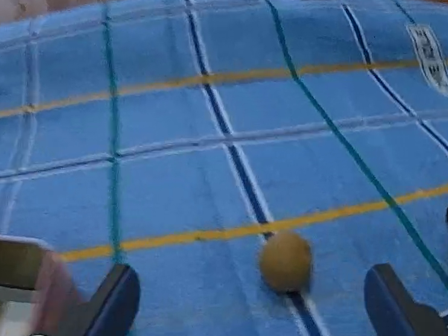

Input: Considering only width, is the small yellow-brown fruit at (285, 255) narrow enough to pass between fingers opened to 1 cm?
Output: no
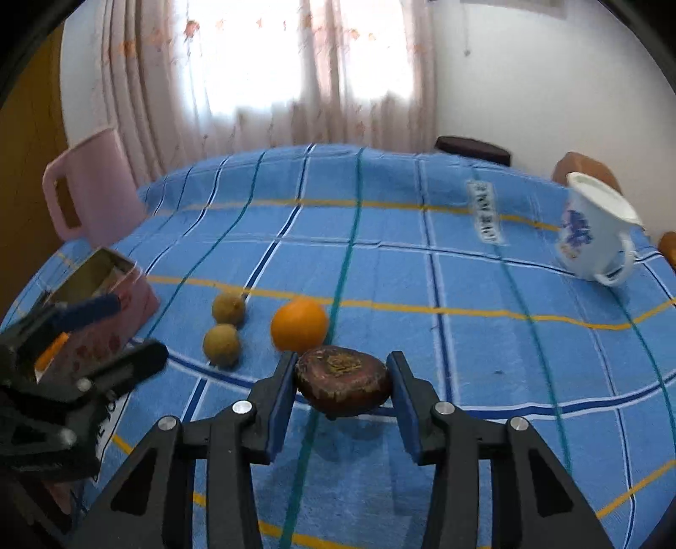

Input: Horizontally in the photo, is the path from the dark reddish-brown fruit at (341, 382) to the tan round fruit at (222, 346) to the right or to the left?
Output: left
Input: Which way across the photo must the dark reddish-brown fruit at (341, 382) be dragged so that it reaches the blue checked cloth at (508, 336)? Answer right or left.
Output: right
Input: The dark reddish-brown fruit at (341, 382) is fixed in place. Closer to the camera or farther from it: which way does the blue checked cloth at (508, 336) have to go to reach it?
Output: closer
